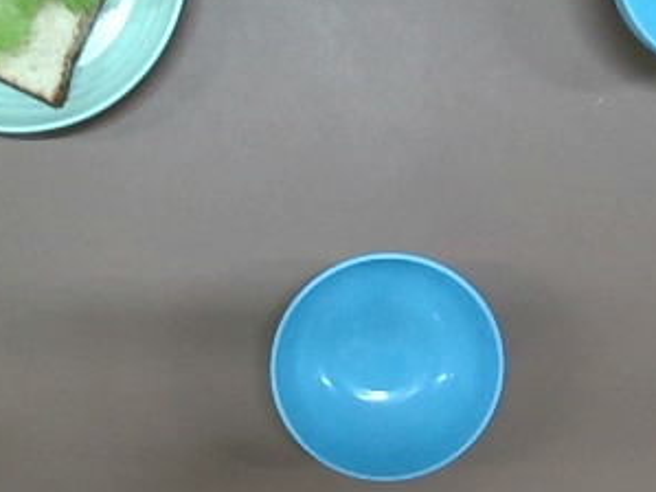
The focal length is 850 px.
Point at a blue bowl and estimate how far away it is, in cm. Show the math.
Location: (387, 348)
Endpoints: (270, 366), (503, 366)
Span in pixels = 503 - 270 = 233 px
Actual span ≈ 13.4 cm
Distance from the camera = focal length × actual span / span in pixels = 850 × 13.4 / 233 = 48.9 cm
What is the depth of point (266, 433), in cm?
54.5
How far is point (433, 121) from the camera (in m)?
0.506
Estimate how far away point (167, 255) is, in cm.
51.7
